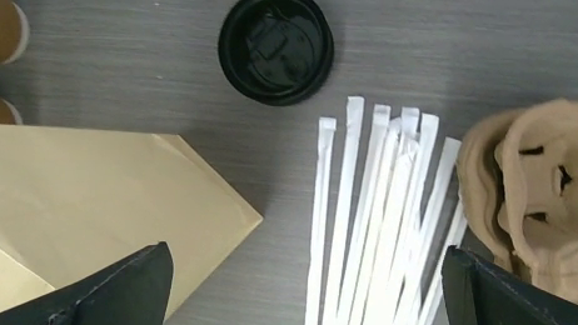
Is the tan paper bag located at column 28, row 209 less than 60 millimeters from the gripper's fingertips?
No

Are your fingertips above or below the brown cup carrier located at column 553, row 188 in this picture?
The fingertips appear below the brown cup carrier located at column 553, row 188 in the picture.

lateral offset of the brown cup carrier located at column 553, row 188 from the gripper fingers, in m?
Just about 0.169 meters to the right.

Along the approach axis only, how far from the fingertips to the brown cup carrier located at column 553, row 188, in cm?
Looks like 14.6 centimeters.

